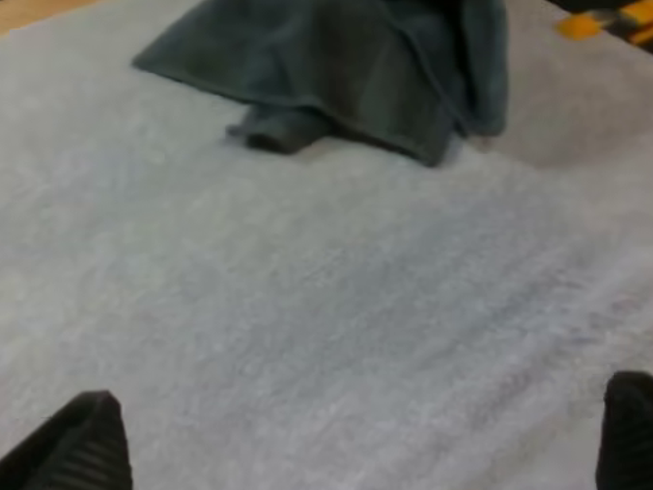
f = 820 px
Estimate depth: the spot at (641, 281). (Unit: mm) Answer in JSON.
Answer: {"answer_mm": 516}
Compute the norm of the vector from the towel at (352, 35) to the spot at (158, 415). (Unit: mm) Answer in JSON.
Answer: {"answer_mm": 331}
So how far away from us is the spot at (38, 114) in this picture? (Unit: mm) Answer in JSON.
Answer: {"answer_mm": 592}
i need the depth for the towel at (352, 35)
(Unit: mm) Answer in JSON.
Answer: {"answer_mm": 619}
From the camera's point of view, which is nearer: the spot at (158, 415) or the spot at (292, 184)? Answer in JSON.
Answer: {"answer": "spot at (158, 415)"}
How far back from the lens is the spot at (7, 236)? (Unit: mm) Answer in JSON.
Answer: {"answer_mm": 503}
